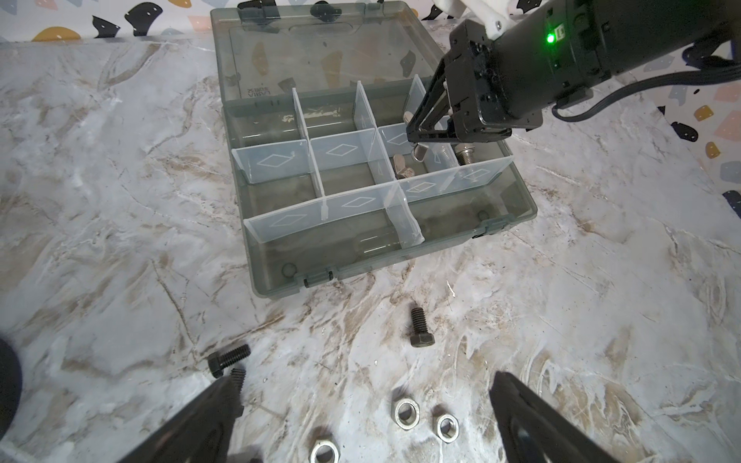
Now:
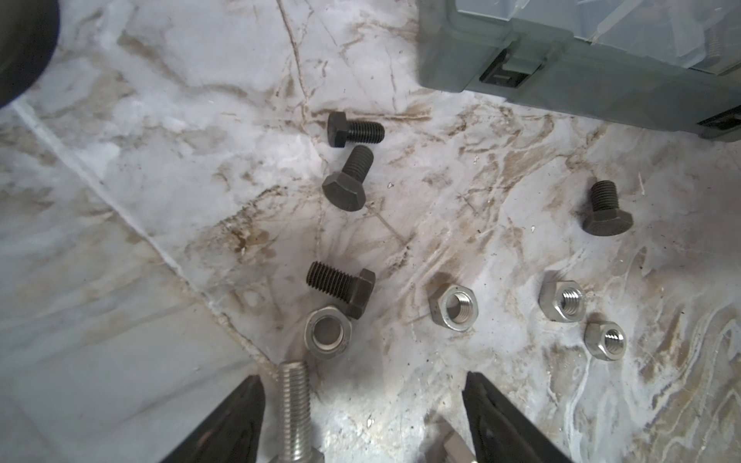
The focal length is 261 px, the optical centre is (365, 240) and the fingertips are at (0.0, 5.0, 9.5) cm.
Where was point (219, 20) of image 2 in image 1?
[125, 319]
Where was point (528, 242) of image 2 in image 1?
[375, 374]
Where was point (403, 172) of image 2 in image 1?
[272, 365]
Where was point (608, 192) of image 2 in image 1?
[417, 318]
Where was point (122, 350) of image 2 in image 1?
out of view
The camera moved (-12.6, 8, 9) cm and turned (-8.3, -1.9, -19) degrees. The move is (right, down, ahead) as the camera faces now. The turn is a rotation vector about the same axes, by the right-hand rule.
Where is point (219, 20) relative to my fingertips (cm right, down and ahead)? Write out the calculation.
Match in image 1: (125, 319)
Lens distortion: small, but non-square pixels can throw off triangulation
Depth by eye ≈ 15.3 cm
Right of the camera ≈ -8.6 cm
Down from the camera ≈ -12.1 cm
From the fingertips = (right, down, depth) - fingertips = (-8.6, -12.1, 15.3) - (0.0, 5.0, 9.5) = (-8.6, -17.1, 5.8) cm
Is that point where the fingertips would close? no
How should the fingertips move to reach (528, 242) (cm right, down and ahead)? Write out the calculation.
Match in image 1: (375, 374)
Lens distortion: small
Corrected for the turn = (375, 374) rotated by (8.3, 1.9, 19) degrees = (347, 327)
Disparity in x = 347 - 528 = -181 px
Pixels from centre = 347 - 365 = -18 px
Depth = (focal length * move right - pixels from centre * move ahead) / disparity = (261 * (-12.6) - (-18) * 9) / (-181) = (-3288.6 - (-162)) / (-181) = -3126.6 / (-181) = 17.3 cm
Right of the camera = (x - centre x) * depth / focal length = (528 - 365) * 17.3 / 261 = 10.8 cm
Down from the camera = (y - centre y) * depth / focal length = (242 - 240) * 17.3 / 261 = 0.1 cm
From the fingertips = (right, down, depth) - fingertips = (10.8, 0.1, 17.3) - (0.0, 5.0, 9.5) = (10.8, -4.9, 7.8) cm
Is that point where the fingertips would close? no
